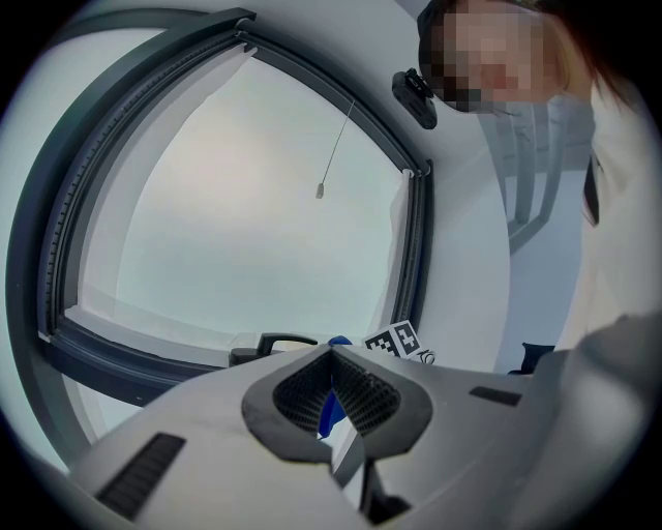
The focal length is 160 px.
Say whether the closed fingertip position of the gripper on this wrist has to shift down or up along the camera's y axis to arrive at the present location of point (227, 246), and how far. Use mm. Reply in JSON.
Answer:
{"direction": "up", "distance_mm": 87}

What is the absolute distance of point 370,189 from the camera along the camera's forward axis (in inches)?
18.11

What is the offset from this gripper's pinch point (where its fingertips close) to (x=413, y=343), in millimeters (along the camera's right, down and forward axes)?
(141, 86, 134)

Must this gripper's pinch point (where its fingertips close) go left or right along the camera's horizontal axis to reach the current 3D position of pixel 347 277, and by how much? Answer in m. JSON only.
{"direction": "right", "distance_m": 0.036}

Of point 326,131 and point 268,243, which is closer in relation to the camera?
point 268,243

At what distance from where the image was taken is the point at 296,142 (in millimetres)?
316

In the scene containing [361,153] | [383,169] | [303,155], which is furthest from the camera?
[383,169]

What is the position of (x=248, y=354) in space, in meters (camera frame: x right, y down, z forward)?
(-0.145, 0.159, 0.238)

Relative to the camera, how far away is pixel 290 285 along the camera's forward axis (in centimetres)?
32.0

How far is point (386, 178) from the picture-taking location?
50.9cm

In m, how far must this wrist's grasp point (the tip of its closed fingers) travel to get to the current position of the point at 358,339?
0.376

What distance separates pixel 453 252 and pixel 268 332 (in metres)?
0.569

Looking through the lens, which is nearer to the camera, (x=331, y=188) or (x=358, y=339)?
(x=331, y=188)

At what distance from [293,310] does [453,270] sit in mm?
482

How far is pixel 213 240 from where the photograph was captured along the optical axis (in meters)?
0.237

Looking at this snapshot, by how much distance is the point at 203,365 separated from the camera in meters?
0.181

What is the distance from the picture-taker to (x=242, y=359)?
0.744 ft

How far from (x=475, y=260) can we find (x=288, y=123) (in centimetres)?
63.7

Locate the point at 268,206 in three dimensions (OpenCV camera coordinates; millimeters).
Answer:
(-124, -119, 291)

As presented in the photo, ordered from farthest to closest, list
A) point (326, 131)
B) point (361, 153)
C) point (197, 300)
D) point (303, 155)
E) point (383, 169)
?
1. point (383, 169)
2. point (361, 153)
3. point (326, 131)
4. point (303, 155)
5. point (197, 300)

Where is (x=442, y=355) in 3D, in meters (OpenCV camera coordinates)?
(0.329, 0.265, 0.363)

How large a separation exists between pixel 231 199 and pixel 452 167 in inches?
30.65

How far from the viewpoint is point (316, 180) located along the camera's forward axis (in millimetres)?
350

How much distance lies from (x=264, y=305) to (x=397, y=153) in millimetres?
649

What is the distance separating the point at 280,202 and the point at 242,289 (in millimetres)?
190

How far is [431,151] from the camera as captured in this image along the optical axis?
0.522 m
